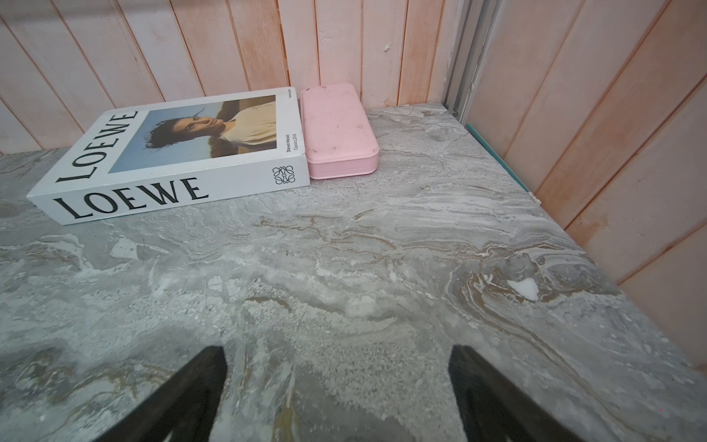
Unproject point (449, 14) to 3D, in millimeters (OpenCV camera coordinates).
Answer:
(163, -279, 362)

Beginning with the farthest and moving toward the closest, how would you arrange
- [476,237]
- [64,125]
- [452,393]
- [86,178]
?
[64,125] → [86,178] → [476,237] → [452,393]

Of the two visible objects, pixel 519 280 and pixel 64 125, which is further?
pixel 64 125

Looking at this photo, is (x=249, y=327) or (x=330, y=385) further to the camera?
(x=249, y=327)

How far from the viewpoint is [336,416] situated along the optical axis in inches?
5.91

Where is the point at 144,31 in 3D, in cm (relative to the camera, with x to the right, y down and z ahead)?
(-26.7, -23.9, 33.8)

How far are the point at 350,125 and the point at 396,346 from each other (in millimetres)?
244

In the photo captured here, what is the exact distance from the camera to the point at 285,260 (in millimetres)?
225

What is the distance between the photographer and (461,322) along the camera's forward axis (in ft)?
0.598

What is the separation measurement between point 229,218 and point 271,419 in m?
0.177

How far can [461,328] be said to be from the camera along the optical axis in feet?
0.591

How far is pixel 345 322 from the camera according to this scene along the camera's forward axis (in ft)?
0.612

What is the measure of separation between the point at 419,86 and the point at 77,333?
0.503 m

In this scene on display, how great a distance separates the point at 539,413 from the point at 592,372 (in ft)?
0.508

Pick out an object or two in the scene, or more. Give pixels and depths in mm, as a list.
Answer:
- LOEWE book (172, 153): 276 mm
- pink case (336, 130): 308 mm

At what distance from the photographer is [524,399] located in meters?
0.067

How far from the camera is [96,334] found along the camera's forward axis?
7.41 inches

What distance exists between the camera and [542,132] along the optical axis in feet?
0.998
